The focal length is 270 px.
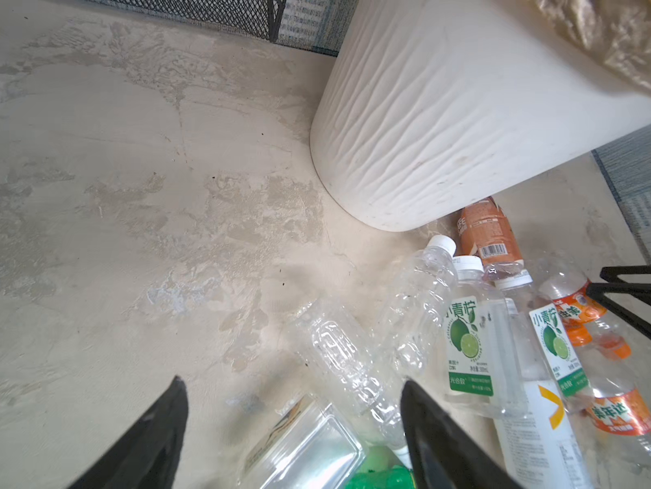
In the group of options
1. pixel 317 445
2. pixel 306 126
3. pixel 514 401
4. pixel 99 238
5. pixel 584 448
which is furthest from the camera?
pixel 584 448

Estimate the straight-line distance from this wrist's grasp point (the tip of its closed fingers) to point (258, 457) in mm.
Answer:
164

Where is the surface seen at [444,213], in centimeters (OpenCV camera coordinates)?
(13.4, -3.4, 33.1)

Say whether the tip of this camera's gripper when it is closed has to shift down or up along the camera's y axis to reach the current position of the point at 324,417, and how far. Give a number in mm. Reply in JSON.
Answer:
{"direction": "down", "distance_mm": 82}

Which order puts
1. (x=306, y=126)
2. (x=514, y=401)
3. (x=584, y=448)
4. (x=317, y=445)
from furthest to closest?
1. (x=584, y=448)
2. (x=306, y=126)
3. (x=514, y=401)
4. (x=317, y=445)

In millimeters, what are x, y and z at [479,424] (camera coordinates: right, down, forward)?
(175, 194, 347)

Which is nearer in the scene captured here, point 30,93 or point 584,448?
point 30,93

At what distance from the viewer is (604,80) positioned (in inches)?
6.41

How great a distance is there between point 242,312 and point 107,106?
0.862ft

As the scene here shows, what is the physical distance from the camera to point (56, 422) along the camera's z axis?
0.193 metres

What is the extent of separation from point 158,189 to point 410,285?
0.285 meters

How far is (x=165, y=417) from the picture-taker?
0.073 meters

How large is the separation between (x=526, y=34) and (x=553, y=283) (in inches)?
15.79

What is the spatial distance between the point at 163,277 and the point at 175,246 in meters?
0.031

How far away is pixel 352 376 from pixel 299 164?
24.0 centimetres

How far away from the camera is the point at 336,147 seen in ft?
1.011

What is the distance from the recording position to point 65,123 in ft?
0.831

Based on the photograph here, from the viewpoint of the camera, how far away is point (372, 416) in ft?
0.811

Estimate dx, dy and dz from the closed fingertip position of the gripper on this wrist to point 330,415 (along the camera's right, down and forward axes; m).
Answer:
(0.015, 0.082, 0.133)

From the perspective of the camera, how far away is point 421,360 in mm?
273

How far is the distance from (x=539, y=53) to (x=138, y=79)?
0.377m

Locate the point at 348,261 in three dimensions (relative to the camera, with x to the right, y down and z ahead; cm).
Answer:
(2.5, 1.9, 34.1)

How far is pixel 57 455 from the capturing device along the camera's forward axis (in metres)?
0.189

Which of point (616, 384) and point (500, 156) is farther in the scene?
point (616, 384)

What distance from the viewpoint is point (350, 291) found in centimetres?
33.0

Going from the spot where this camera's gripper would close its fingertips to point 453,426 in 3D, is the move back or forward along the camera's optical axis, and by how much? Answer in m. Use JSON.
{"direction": "back", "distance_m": 0.018}

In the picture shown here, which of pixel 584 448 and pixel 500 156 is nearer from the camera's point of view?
pixel 500 156
